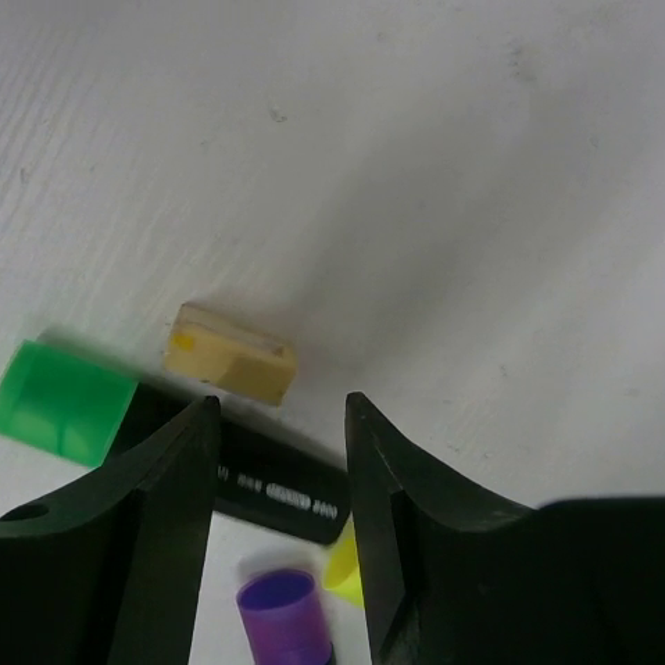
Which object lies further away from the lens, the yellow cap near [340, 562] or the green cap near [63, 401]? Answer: the yellow cap
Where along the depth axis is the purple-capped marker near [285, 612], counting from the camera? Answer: 17.3 cm
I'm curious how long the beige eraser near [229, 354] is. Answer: 3.5 cm
